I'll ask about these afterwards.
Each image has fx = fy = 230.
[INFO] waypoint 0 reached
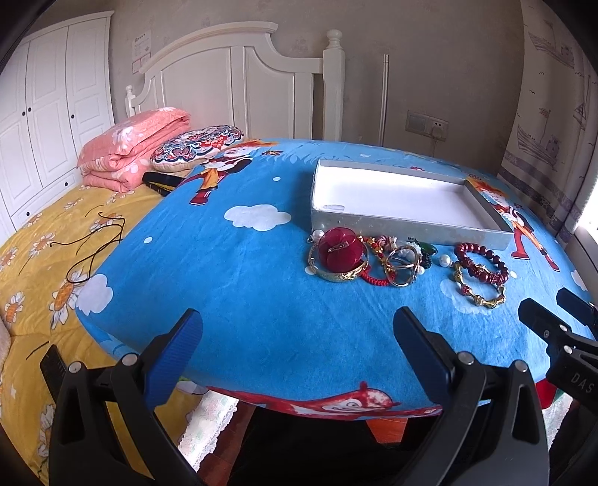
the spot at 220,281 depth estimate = 21.1 cm.
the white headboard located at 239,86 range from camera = 86.3 cm.
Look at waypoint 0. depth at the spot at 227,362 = 14.9 cm.
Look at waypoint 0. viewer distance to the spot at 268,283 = 21.0 cm.
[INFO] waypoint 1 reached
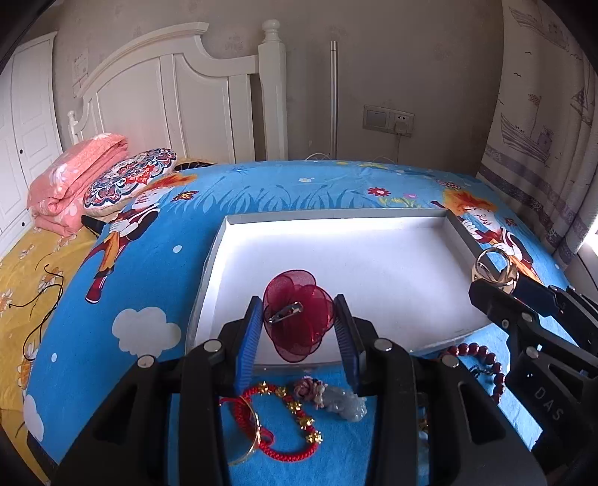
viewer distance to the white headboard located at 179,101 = 70.0 cm.
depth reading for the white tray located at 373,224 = 27.3 cm.
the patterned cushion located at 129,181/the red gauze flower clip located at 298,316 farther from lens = The patterned cushion.
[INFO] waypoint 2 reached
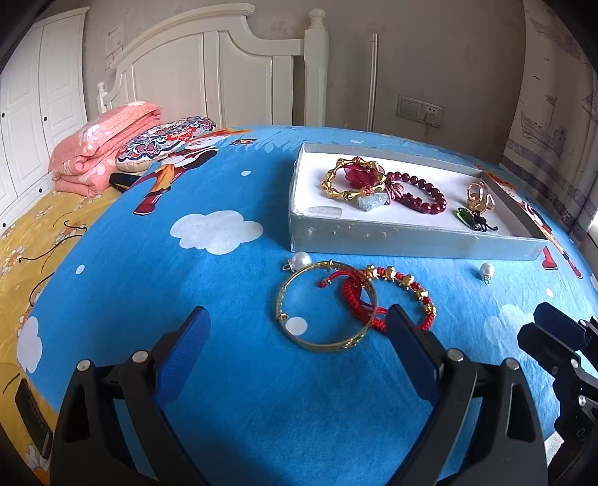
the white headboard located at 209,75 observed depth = 72.9 cm.
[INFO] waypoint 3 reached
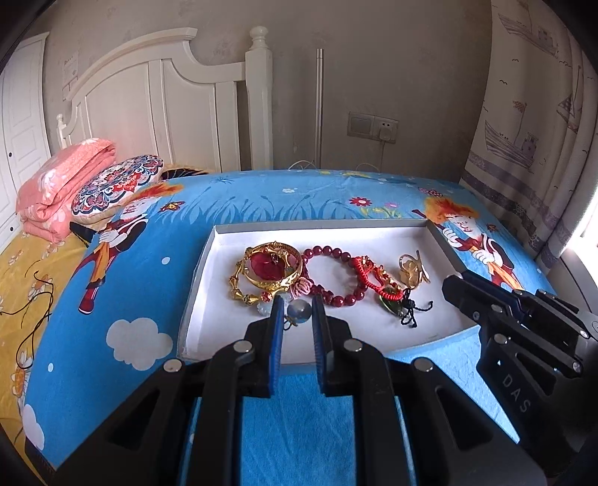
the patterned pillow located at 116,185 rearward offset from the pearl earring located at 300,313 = 38.5 cm.
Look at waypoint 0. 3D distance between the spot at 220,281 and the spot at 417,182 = 35.9 cm.
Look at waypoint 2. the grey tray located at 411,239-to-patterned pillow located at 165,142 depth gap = 38.1 cm.
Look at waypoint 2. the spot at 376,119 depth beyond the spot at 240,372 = 62.4 cm.
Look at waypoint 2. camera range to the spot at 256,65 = 66.9 cm.
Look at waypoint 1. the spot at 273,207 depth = 33.2 cm.
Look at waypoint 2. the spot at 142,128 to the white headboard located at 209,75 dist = 40.8 cm.
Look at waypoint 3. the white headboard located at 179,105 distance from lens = 68.1 cm.
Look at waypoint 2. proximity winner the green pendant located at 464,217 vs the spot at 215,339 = The spot at 215,339.
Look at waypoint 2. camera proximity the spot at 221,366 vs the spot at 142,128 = The spot at 221,366.
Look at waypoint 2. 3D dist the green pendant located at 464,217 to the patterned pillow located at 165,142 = 71.0 cm.
